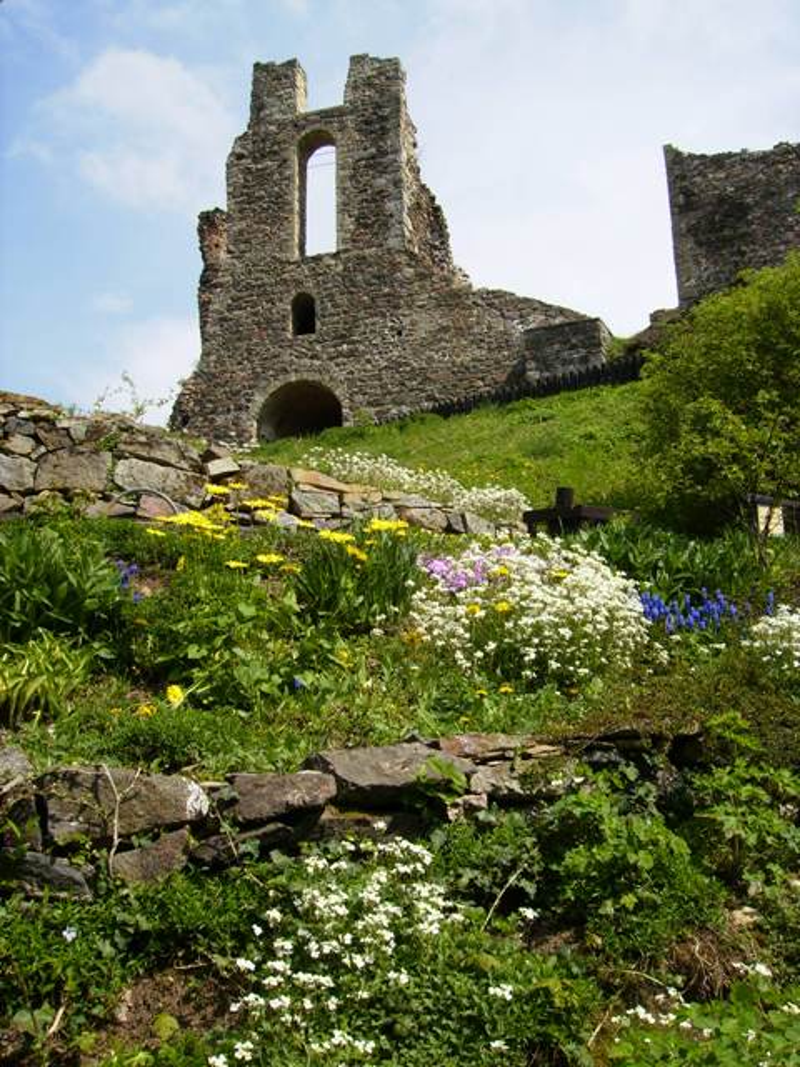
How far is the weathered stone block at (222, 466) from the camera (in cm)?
1075.8
